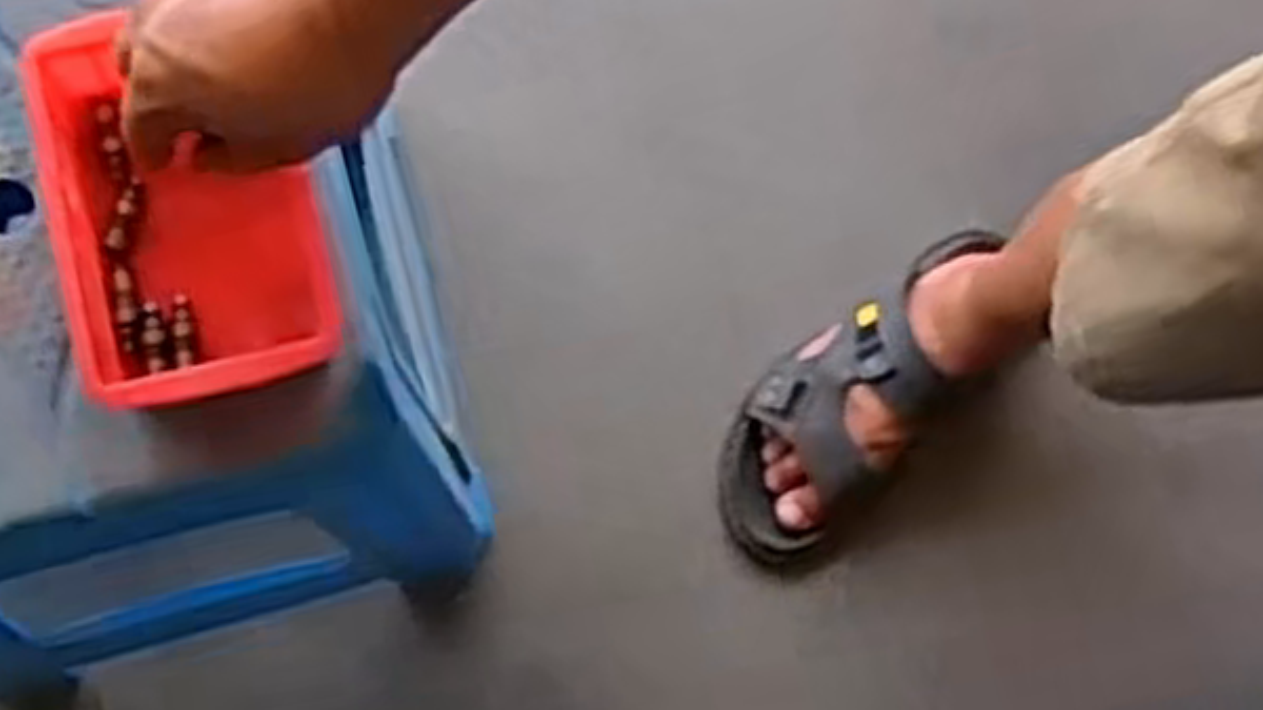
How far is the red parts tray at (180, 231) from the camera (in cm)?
66.1
